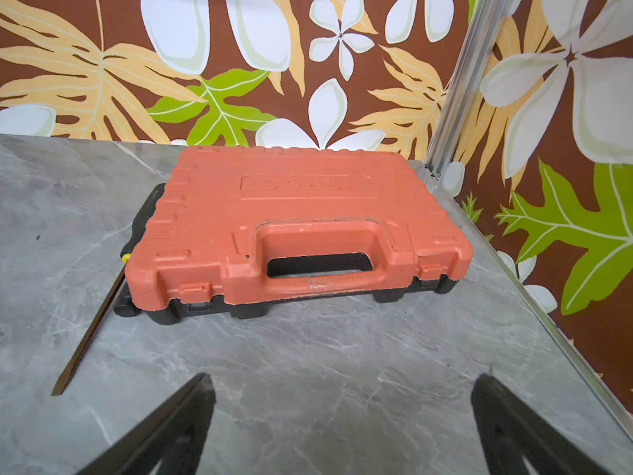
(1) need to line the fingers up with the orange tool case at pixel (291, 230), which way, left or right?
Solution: Looks like left.
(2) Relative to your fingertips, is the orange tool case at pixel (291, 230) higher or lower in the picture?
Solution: The orange tool case at pixel (291, 230) is higher in the picture.
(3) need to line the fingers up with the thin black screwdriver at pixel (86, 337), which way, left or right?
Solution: Looks like left.
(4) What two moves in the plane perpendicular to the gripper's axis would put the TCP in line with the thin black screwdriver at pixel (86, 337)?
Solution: Go 180 millimetres left and 54 millimetres down.
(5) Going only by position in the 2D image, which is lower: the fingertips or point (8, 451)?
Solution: In the 2D image, point (8, 451) appears lower than the fingertips.
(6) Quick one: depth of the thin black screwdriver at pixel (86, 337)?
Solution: It's roughly 186 millimetres from the lens.
